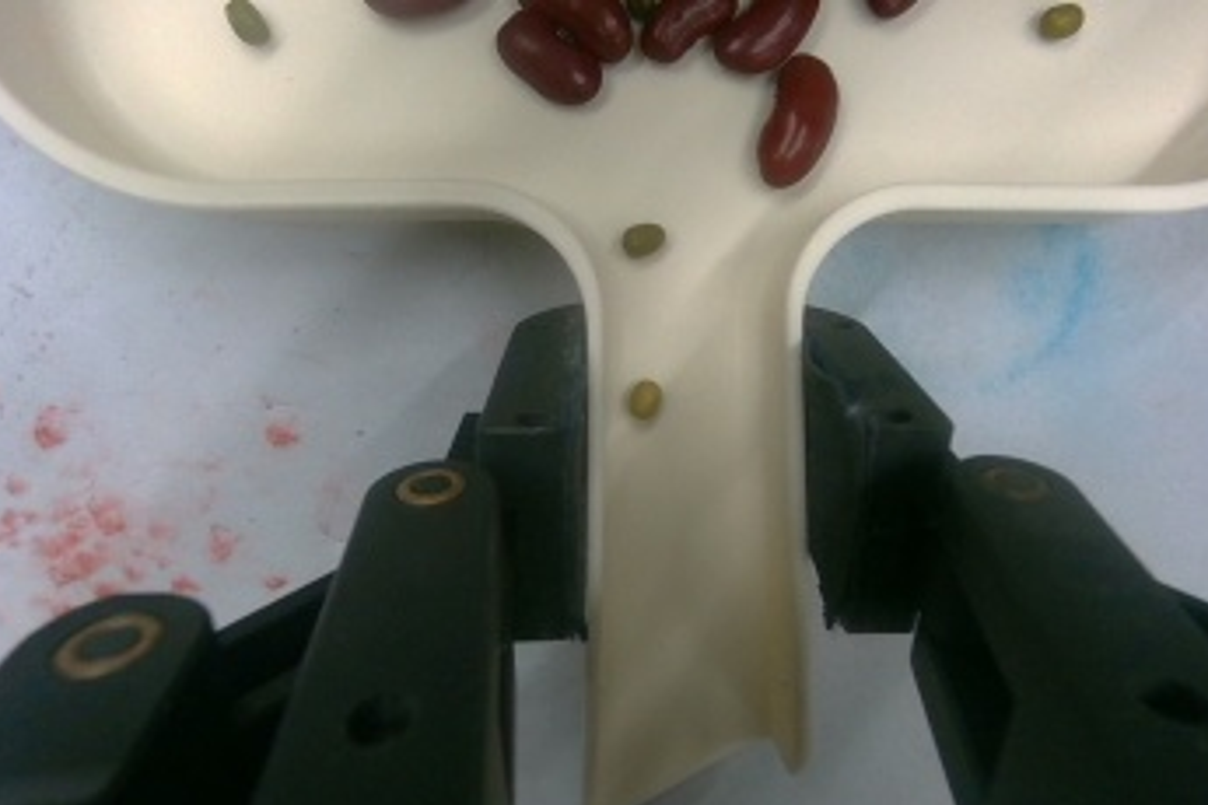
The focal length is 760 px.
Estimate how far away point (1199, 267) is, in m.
0.11
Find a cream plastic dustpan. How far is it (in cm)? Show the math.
Position in the image: (1157, 113)
Endpoints: (658, 68), (658, 789)
Size in pixels = 789 - 68 = 721 px
Real size: about 9.5 cm
Distance = focal length * real size / size in pixels = 760 * 9.5 / 721 = 10.0 cm
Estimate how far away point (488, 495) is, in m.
0.07
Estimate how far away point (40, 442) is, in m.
0.11
